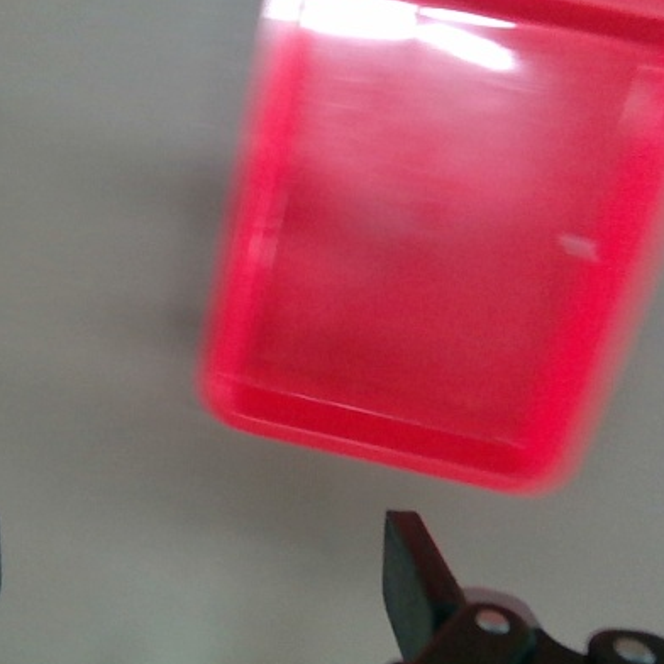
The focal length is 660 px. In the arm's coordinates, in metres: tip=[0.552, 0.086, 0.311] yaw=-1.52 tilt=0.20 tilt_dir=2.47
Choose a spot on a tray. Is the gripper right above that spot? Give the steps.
Tray: at (464, 207)
Spot straight below the gripper: (279, 253)
Gap right in the picture ≈ 0.126 m
Gap up in the picture ≈ 0.034 m
Picture right, in the arm's axes = (cos(yaw), sin(yaw)) = (cos(-1.52), sin(-1.52)) = (0.051, -0.999)
Picture up, in the arm's axes = (-sin(yaw), cos(yaw)) = (0.999, 0.051)
Move = gap right * picture right + gap up * picture up = 0.126 * (0.051, -0.999) + 0.034 * (0.999, 0.051) = (0.040, -0.124) m
New position = tip + move = (0.552, 0.086) + (0.040, -0.124) = (0.592, -0.038) m
Distance to move = sqrt(0.040^2 + (-0.124)^2) = 0.130 m
Lined up (within 0.02 m)? 0.130 >= 0.02, so no
